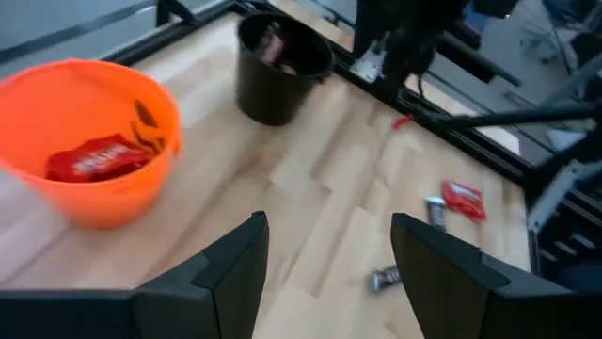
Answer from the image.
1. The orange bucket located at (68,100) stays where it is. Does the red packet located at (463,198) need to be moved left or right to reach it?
Left.
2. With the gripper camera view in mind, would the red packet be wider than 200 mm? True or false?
False.
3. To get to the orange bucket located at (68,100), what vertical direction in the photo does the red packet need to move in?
Up.
